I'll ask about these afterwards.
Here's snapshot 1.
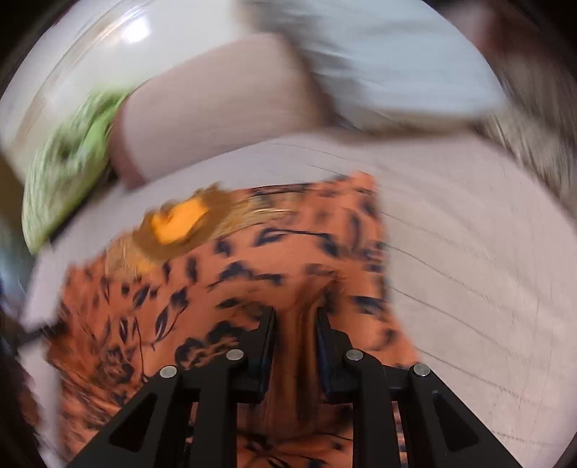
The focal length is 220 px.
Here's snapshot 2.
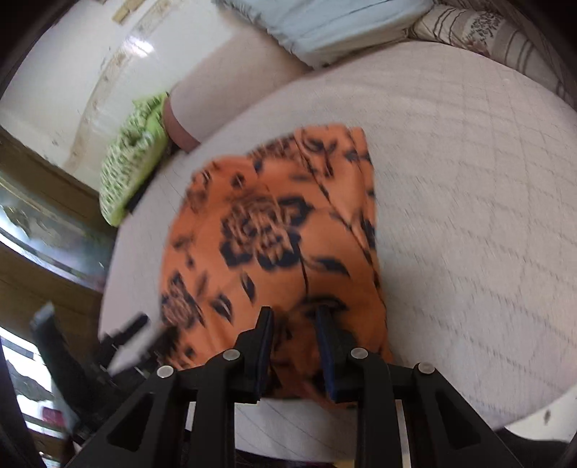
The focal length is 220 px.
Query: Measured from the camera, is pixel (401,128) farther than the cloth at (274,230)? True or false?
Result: true
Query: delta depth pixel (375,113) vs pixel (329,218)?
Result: 8.2 cm
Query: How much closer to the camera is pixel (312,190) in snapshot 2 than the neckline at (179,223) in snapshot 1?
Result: 7.5 cm
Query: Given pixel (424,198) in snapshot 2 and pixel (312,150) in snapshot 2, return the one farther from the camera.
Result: pixel (312,150) in snapshot 2
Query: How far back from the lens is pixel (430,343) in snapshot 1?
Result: 12.9 cm
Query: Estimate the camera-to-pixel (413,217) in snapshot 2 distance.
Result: 15.8 cm
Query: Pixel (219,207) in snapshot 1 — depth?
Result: 23.9 cm
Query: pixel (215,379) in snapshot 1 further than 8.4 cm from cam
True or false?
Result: false
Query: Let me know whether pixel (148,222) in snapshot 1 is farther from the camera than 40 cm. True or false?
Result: false
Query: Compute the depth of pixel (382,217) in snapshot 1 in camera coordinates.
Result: 20.2 cm
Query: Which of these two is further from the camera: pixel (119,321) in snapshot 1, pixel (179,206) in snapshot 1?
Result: pixel (179,206) in snapshot 1
